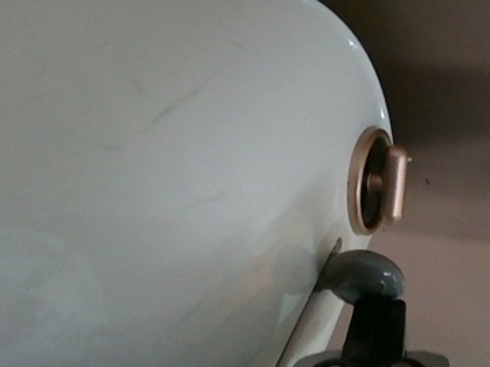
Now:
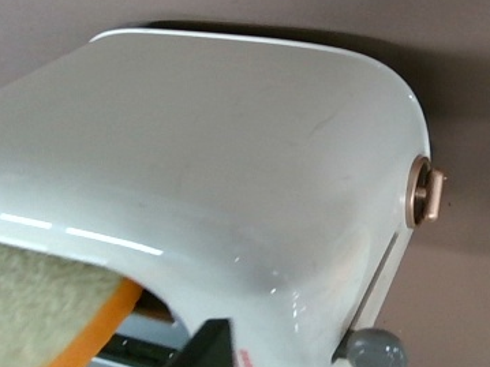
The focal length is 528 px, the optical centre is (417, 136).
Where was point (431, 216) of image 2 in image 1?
[394, 214]
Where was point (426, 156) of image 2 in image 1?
[382, 127]
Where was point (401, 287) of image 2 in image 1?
hidden
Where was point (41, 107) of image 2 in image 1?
out of view
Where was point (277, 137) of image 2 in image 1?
[90, 135]
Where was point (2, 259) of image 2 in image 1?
out of view
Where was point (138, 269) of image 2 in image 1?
out of view
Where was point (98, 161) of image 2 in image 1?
out of view
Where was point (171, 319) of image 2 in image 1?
out of view
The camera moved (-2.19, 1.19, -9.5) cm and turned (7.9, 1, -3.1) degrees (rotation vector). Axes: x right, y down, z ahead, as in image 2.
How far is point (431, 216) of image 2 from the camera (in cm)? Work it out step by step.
In image 1: (394, 214)
Lens distortion: small
With the camera's turn undone = (394, 214) rotated by (-7.9, -1, 3.1) degrees = (378, 289)
Parallax in y = 289 − 216 = 73 px
Pixels from centre = 289 − 136 = 153 px
Depth = (focal length × move down − pixels from centre × move ahead) / parallax = (528 × 1.19 − 153 × (-9.5)) / 73 = (628.32 − (-1453.5)) / 73 = 2081.82 / 73 = 28.5 cm
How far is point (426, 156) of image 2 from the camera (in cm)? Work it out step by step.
In image 1: (382, 127)
Lens distortion: small
With the camera's turn undone = (382, 127) rotated by (-7.9, -1, 3.1) degrees = (371, 198)
Parallax in x = 371 − 426 = -55 px
Pixels from centre = 371 − 417 = -46 px
Depth = (focal length × move right − pixels from centre × move ahead) / parallax = (528 × (-2.19) − (-46) × (-9.5)) / (-55) = (-1156.32 − 437) / (-55) = -1593.32 / (-55) = 29.0 cm
